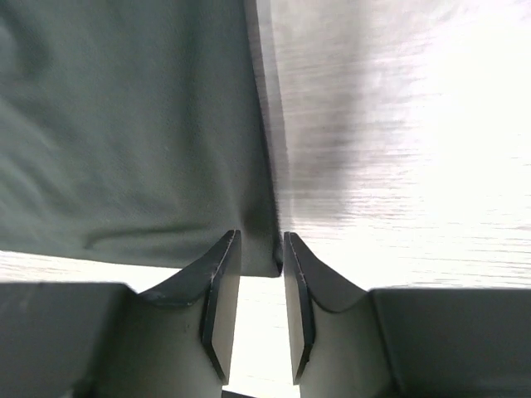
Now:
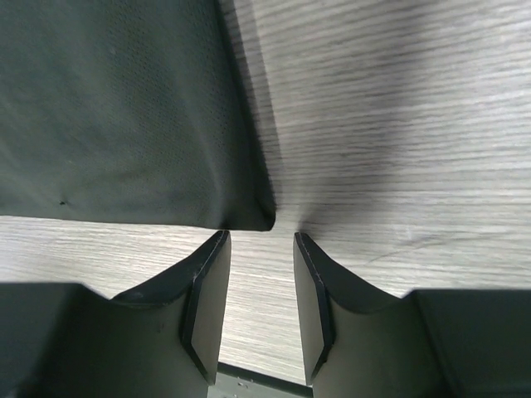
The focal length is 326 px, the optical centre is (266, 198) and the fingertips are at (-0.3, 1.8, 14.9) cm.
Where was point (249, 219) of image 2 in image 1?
[262, 262]
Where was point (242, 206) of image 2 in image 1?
[258, 249]
